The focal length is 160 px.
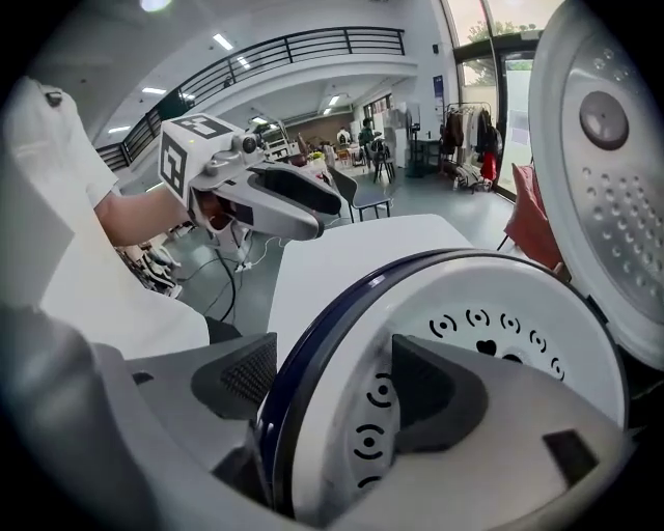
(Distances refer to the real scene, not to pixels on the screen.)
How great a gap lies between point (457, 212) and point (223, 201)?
244.7cm

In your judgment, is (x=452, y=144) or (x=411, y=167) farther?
(x=411, y=167)

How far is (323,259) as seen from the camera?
45.6 cm

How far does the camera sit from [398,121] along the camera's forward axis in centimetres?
293.6

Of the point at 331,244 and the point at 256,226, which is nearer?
the point at 256,226

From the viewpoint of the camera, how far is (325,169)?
178.2cm

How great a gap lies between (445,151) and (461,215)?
5.656 feet

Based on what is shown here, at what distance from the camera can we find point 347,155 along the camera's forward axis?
195.39 inches

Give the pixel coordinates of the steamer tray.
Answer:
(499, 322)

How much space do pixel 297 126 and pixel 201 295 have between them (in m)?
6.28

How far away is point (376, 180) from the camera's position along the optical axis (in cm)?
307.4

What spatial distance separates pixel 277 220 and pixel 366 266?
315 millimetres

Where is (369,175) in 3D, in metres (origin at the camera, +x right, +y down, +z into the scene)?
(0.871, -2.009, 3.458)

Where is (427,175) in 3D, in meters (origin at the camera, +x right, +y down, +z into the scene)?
(2.015, -1.787, 2.824)

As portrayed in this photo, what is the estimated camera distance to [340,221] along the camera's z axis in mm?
2097

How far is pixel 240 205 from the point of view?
0.12m

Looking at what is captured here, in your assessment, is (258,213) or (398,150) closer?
(258,213)

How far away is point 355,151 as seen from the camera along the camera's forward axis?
4.84 meters
